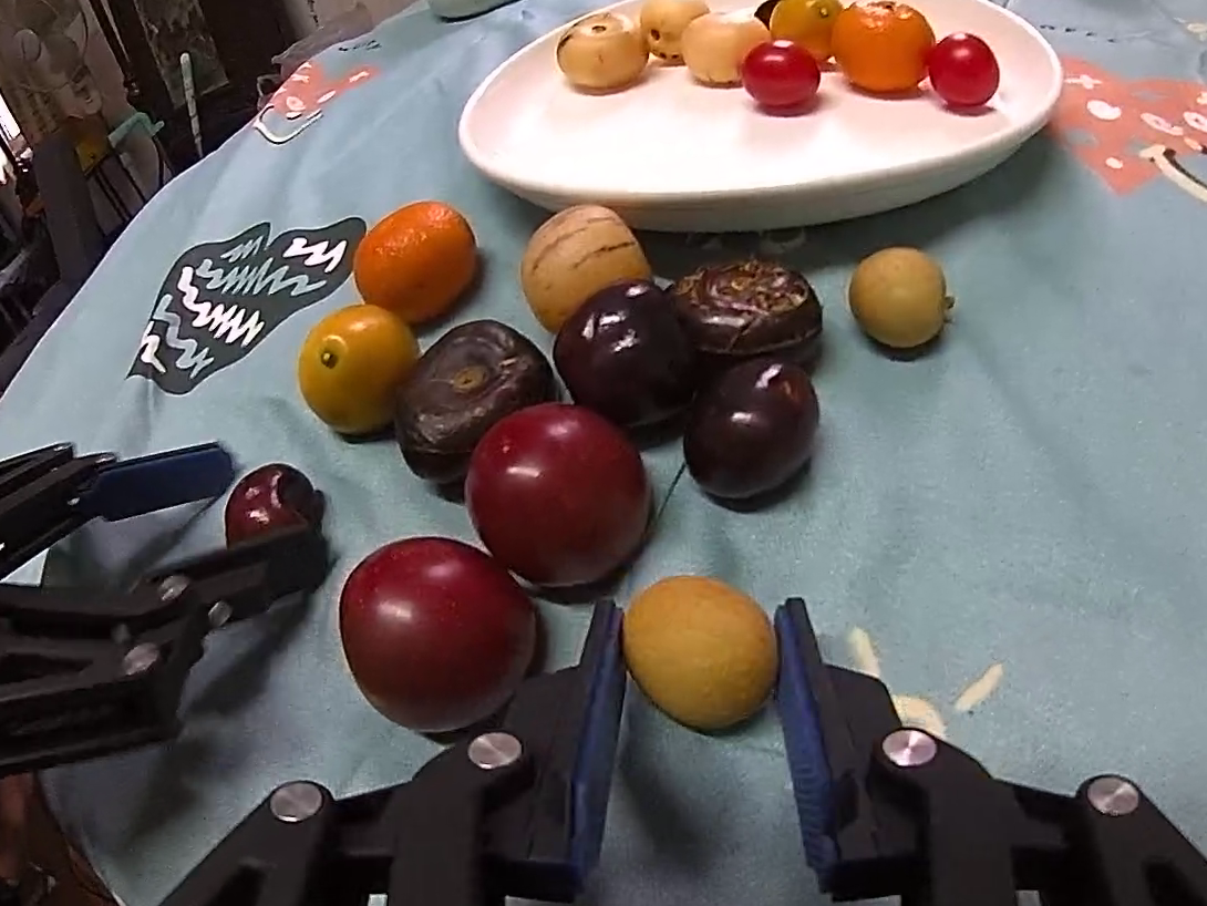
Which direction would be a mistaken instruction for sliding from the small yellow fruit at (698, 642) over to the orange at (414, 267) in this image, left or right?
Right
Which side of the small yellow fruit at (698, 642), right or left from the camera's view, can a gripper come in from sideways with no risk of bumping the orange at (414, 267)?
Right
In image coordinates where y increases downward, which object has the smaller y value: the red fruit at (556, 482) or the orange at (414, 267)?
The orange
